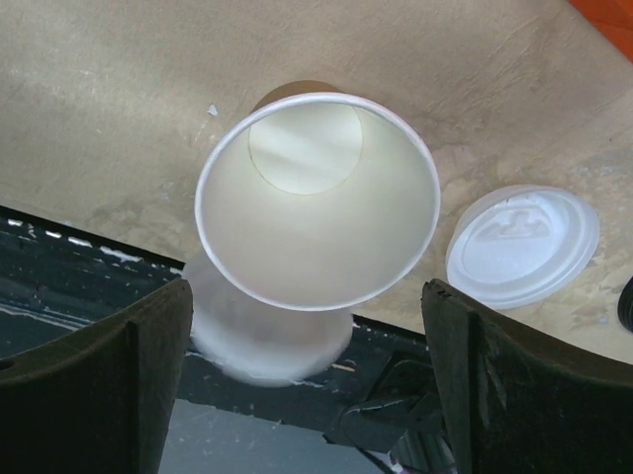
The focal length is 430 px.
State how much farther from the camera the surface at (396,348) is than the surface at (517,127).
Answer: Approx. 7.5 centimeters
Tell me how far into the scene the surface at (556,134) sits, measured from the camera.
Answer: Approx. 24.7 centimeters
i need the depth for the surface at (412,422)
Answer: Approx. 35.4 centimeters
